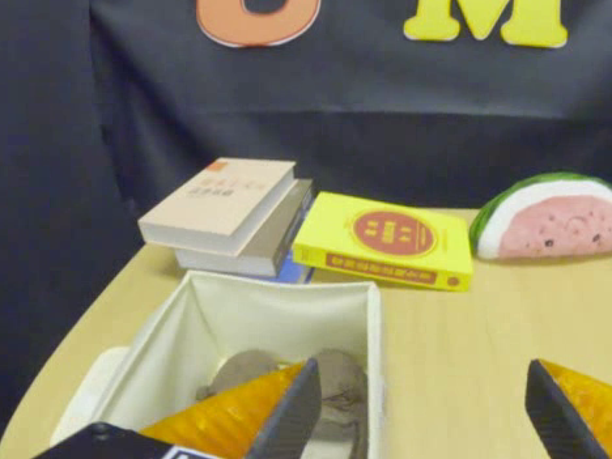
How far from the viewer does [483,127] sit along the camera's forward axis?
0.829 metres

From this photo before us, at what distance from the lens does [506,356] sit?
45.7 cm

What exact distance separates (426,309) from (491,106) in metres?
0.542

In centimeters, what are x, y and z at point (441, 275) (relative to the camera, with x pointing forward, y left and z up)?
(58.2, -19.0, -7.8)

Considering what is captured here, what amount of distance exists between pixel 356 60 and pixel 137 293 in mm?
668

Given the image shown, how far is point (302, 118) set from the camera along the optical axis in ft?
2.979

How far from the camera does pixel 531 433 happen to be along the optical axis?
0.344 m

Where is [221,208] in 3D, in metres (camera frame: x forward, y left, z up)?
(0.647, 0.133, 0.034)

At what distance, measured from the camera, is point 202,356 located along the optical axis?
1.371ft

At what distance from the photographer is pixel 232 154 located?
0.978m

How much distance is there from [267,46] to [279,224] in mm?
472

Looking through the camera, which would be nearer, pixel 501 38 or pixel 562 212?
pixel 562 212

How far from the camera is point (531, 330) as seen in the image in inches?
19.40

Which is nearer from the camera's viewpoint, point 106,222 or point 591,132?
point 591,132

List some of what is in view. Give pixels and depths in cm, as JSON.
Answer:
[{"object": "box", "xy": [165, 345], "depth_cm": 35.7}]

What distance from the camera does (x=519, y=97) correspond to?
0.778 metres

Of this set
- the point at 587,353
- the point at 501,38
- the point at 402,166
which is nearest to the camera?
the point at 587,353

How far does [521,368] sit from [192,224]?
0.488 meters
